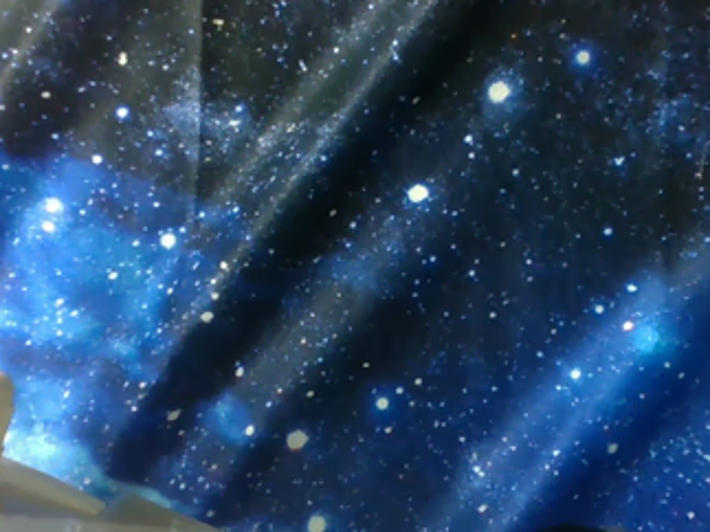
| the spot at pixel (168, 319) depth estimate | 0.426 metres |
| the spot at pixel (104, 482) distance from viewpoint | 0.429 metres |
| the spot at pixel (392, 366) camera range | 0.423 metres |
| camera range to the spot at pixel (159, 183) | 0.428 metres |
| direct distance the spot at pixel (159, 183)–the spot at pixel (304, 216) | 0.062 metres |
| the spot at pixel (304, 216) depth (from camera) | 0.420 metres |
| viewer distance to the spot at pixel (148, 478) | 0.428 metres |
